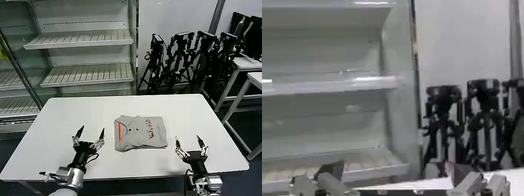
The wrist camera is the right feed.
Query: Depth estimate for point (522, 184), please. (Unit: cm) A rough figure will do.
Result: The camera is 62 cm from point (522, 184).
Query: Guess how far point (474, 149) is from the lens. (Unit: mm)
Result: 1297 mm or so.
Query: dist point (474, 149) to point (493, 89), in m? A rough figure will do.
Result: Somewhere around 0.34 m.
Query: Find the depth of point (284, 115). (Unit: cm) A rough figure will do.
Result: The camera is 129 cm from point (284, 115).
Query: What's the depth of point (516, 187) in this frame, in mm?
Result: I'd say 605 mm.
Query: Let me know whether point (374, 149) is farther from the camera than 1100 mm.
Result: yes
